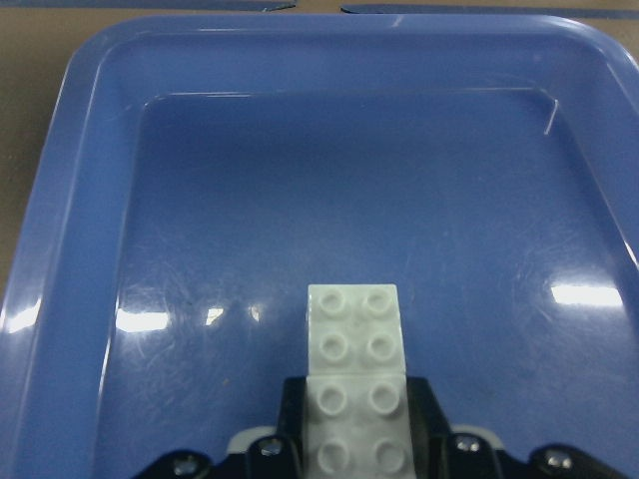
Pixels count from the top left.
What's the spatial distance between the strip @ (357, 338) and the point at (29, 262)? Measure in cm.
The point at (29, 262) lies at a distance from the strip @ (357, 338) of about 11 cm.
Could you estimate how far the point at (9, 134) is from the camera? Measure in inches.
The estimated depth of the point at (9, 134) from the camera is 9 in.
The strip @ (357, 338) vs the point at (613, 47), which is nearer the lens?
Between the strip @ (357, 338) and the point at (613, 47), the one closer to the camera is the strip @ (357, 338).
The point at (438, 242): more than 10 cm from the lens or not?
Yes
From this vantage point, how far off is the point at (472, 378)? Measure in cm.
Seen from the camera, the point at (472, 378) lies at a depth of 17 cm.
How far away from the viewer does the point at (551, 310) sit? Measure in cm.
The camera is separated from the point at (551, 310) by 19 cm.
